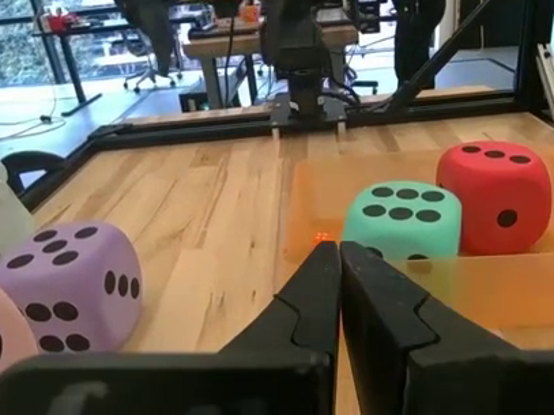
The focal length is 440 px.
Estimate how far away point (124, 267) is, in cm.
34.2
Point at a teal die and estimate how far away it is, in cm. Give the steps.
Pixel: (403, 218)
Edges: (346, 220), (460, 220)
Span in pixels = 460 − 346 = 114 px
True span ≈ 7.9 cm
Depth = focal length × true span ÷ span in pixels = 440 × 7.9 ÷ 114 = 30.5 cm
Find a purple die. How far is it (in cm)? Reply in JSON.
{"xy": [68, 276], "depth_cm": 29.2}
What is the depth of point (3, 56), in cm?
440.0
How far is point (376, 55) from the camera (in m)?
4.053
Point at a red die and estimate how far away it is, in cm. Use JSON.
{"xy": [492, 172], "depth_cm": 35.9}
